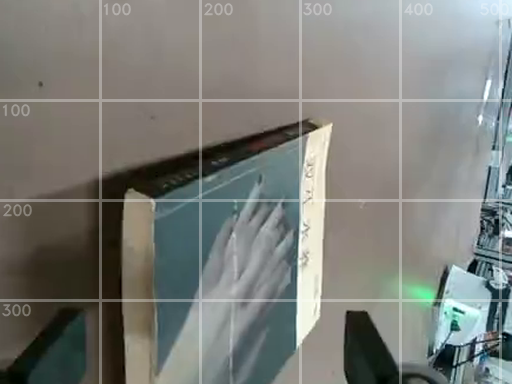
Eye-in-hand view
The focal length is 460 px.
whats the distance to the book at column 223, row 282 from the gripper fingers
around 0.06 meters
